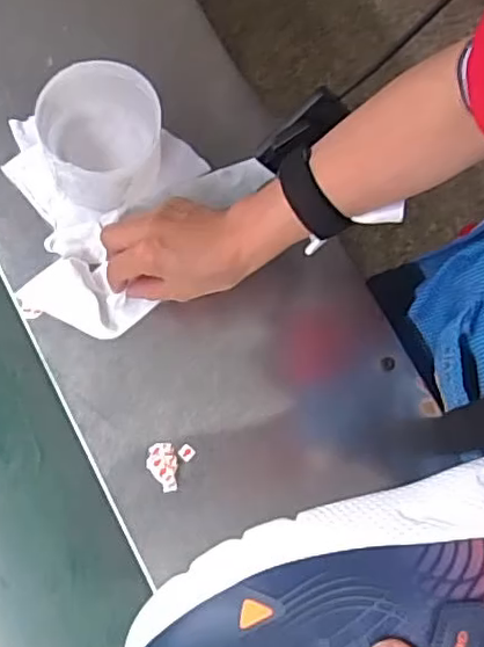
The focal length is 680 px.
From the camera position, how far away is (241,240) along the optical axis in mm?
469

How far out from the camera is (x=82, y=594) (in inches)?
20.84

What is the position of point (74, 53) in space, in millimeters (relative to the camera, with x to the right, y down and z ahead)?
(-153, -246, 608)

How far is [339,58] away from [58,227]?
1058 mm

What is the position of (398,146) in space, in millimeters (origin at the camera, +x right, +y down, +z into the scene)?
(92, -103, 394)

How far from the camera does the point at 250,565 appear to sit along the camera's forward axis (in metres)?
0.34

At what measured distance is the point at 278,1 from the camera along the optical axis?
141.9 cm

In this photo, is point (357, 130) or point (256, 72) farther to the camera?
point (256, 72)

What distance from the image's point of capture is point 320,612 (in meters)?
0.34

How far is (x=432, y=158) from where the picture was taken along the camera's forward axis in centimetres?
40.0

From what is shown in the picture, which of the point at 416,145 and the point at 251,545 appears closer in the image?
the point at 251,545

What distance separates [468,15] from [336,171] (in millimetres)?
1246

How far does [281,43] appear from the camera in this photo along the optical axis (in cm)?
139.3

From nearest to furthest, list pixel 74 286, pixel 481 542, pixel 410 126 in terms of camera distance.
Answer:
pixel 481 542 < pixel 410 126 < pixel 74 286

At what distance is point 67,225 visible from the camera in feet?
1.75

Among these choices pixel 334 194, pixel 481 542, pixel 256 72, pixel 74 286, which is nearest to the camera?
pixel 481 542

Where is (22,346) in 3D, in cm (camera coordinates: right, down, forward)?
(-18.2, 1.9, 56.0)

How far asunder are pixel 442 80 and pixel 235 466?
31.7 cm

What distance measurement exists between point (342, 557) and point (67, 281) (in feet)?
1.03

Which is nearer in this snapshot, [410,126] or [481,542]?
[481,542]

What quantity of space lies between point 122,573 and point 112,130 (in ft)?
1.17

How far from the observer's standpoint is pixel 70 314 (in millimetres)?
544

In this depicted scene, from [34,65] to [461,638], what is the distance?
1.783ft
